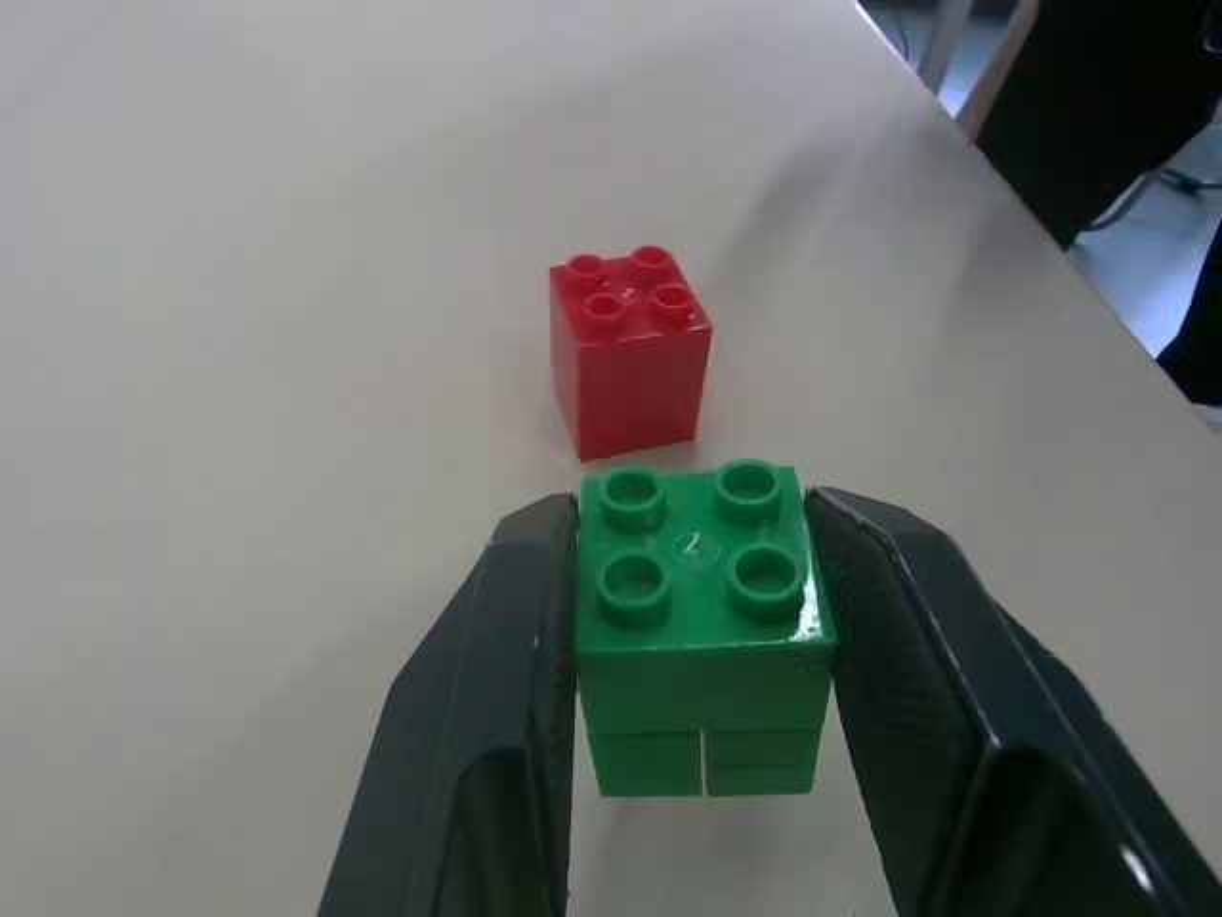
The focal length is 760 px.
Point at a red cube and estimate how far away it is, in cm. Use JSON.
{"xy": [631, 352], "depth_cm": 16.6}
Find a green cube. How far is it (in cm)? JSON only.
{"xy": [699, 640], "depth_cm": 8.6}
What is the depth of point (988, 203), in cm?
27.1
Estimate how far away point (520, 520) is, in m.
0.09
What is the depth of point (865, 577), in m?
0.08
